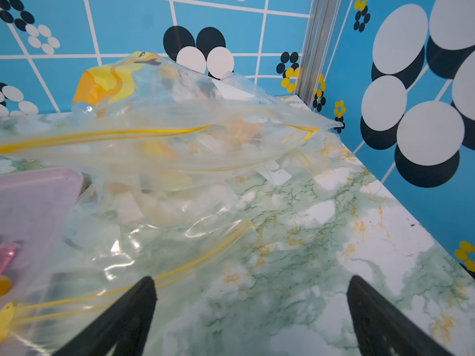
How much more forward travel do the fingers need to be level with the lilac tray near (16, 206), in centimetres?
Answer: 10.3 centimetres.
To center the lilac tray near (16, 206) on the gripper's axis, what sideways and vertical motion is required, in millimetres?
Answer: Left 236 millimetres, then down 30 millimetres.
